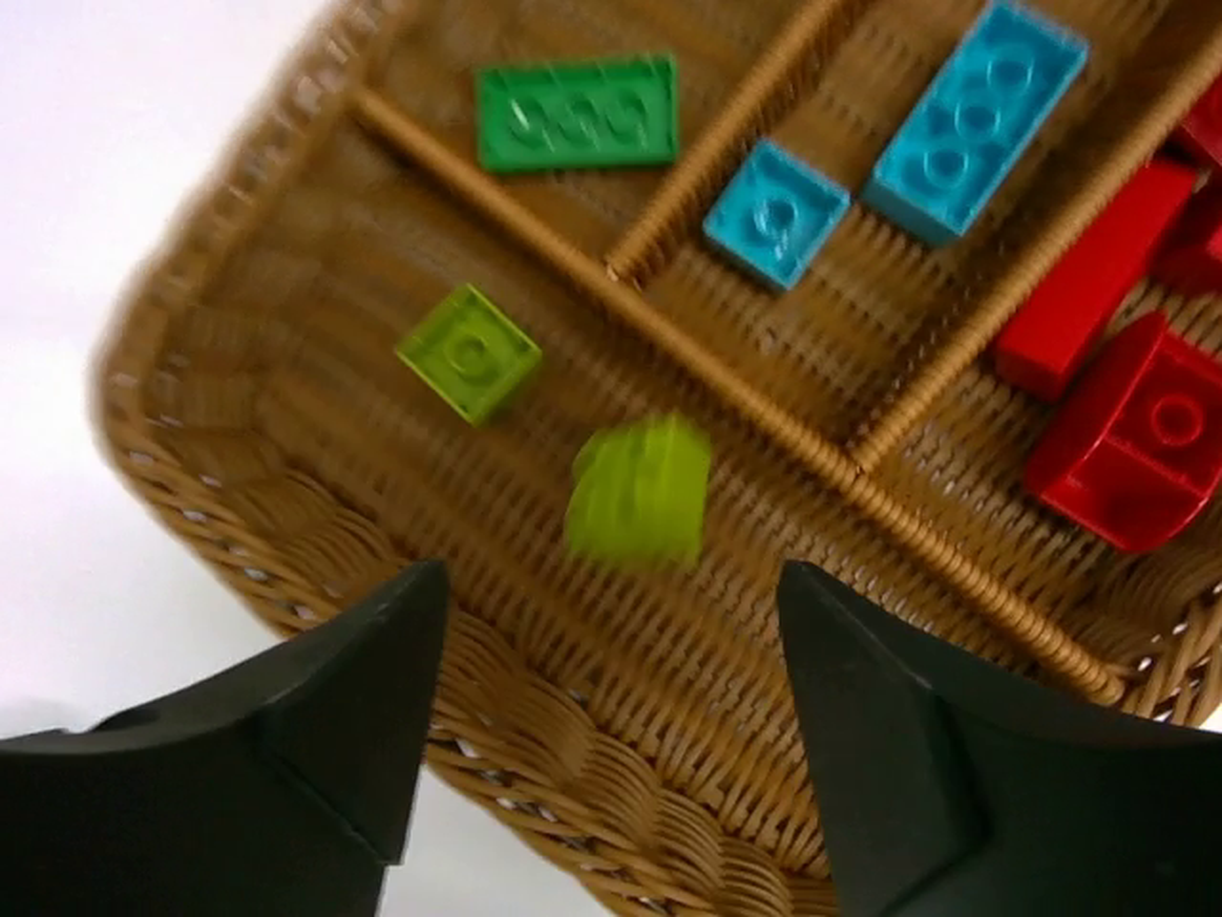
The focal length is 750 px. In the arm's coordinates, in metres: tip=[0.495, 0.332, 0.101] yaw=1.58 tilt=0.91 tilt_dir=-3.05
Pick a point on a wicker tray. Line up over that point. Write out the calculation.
Wicker tray: at (613, 715)
Going straight down, the gripper lands at: (637, 554)
Error right in the picture ≈ -0.013 m
Error up in the picture ≈ -0.057 m
Picture right, in the arm's axes = (cos(yaw), sin(yaw)) = (cos(1.58), sin(1.58)) = (-0.009, 1.000)
Picture up, in the arm's axes = (-sin(yaw), cos(yaw)) = (-1.000, -0.009)
Move = error right * picture right + error up * picture up = -0.013 * (-0.009, 1.000) + (-0.057) * (-1.000, -0.009) = (0.057, -0.012) m
New position = tip + move = (0.495, 0.332) + (0.057, -0.012) = (0.552, 0.320) m
Length of the move = sqrt(0.057^2 + (-0.012)^2) = 0.058 m
Already lined up (within 0.02 m)? 0.058 >= 0.02, so no
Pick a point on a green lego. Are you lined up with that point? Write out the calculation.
Green lego: at (468, 352)
Going straight down, the gripper lands at: (637, 554)
Error right in the picture ≈ -0.055 m
Error up in the picture ≈ 0.063 m
Picture right, in the arm's axes = (cos(yaw), sin(yaw)) = (cos(1.58), sin(1.58)) = (-0.009, 1.000)
Picture up, in the arm's axes = (-sin(yaw), cos(yaw)) = (-1.000, -0.009)
Move = error right * picture right + error up * picture up = -0.055 * (-0.009, 1.000) + 0.063 * (-1.000, -0.009) = (-0.063, -0.056) m
New position = tip + move = (0.495, 0.332) + (-0.063, -0.056) = (0.432, 0.276) m
Length of the move = sqrt((-0.063)^2 + (-0.056)^2) = 0.084 m
Lined up (within 0.02 m)? 0.084 >= 0.02, so no
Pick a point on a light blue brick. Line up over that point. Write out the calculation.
Light blue brick: at (1007, 75)
Going straight down, the gripper lands at: (637, 554)
Error right in the picture ≈ 0.110 m
Error up in the picture ≈ 0.140 m
Picture right, in the arm's axes = (cos(yaw), sin(yaw)) = (cos(1.58), sin(1.58)) = (-0.009, 1.000)
Picture up, in the arm's axes = (-sin(yaw), cos(yaw)) = (-1.000, -0.009)
Move = error right * picture right + error up * picture up = 0.110 * (-0.009, 1.000) + 0.140 * (-1.000, -0.009) = (-0.141, 0.109) m
New position = tip + move = (0.495, 0.332) + (-0.141, 0.109) = (0.354, 0.441) m
Length of the move = sqrt((-0.141)^2 + 0.109^2) = 0.178 m
Already lined up (within 0.02 m)? 0.178 >= 0.02, so no
